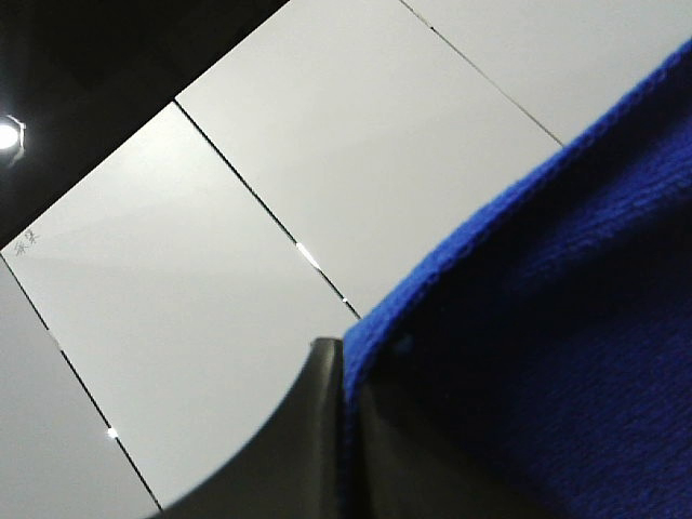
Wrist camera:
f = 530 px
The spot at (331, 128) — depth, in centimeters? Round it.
89 centimeters, roughly.
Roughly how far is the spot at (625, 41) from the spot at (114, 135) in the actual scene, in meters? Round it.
They're about 2.21 meters apart.
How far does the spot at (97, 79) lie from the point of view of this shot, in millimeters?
About 2281 millimeters from the camera.
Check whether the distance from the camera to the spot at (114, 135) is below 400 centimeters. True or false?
true
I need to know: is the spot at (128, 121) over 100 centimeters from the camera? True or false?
true
